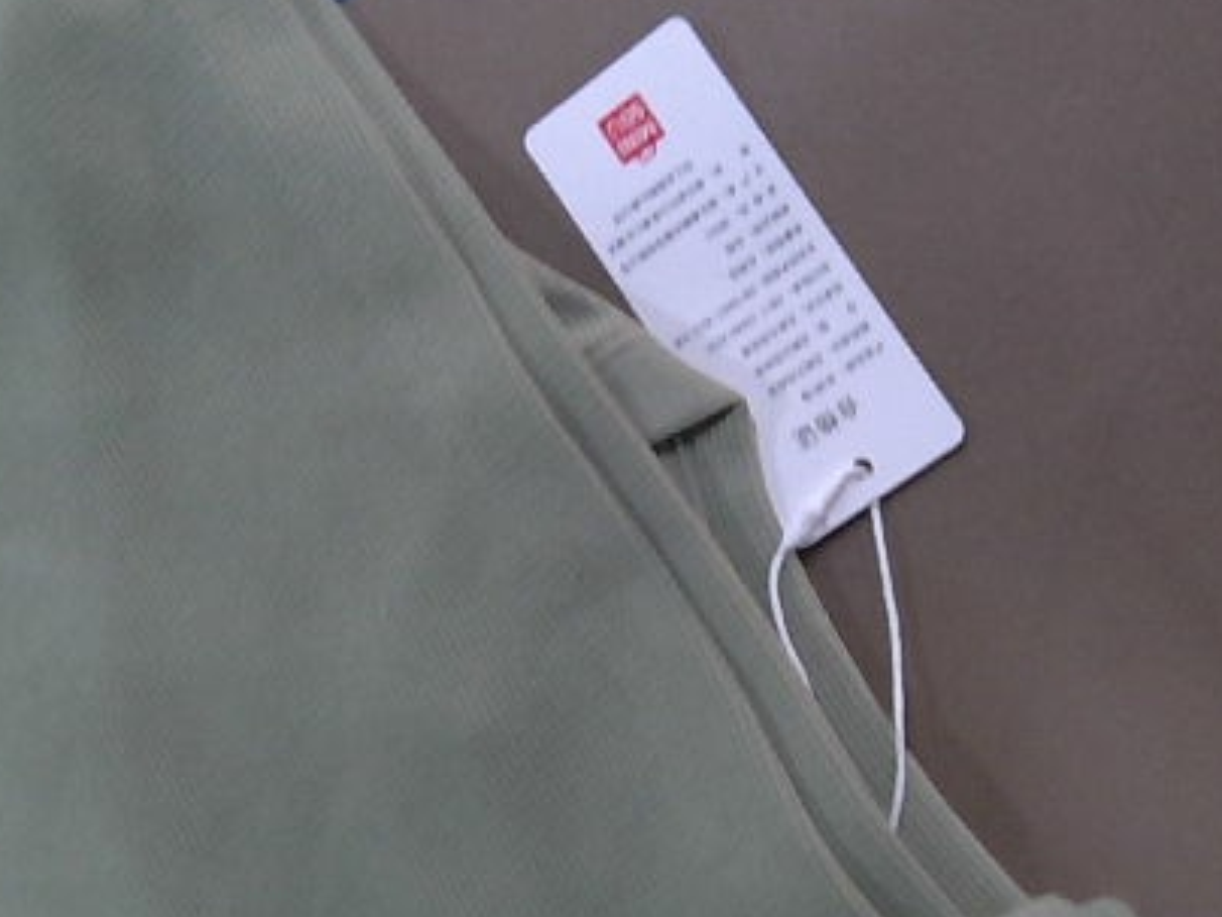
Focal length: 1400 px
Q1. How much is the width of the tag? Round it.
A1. 4 cm.

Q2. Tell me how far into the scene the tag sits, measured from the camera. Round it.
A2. 27 cm.

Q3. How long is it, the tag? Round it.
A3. 10 cm.

